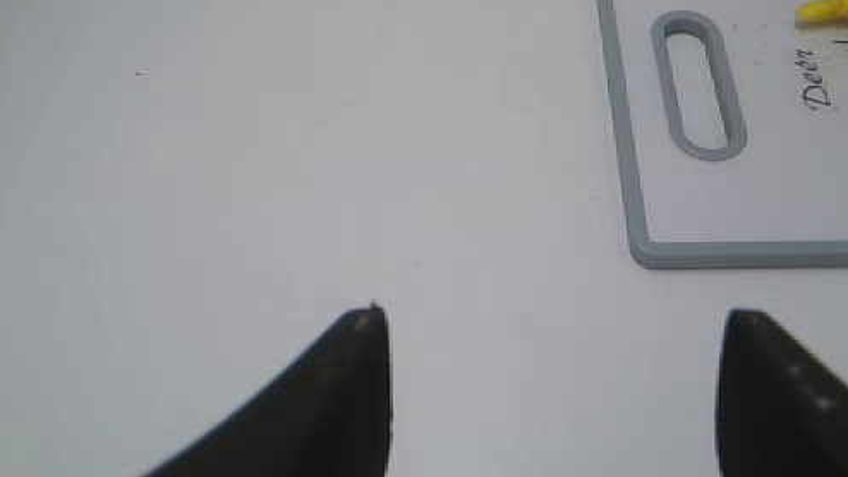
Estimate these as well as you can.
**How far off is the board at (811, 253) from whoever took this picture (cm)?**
39.6 centimeters.

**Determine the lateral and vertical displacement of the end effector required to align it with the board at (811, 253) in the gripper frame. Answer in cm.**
Right 12.4 centimeters and down 11.1 centimeters.

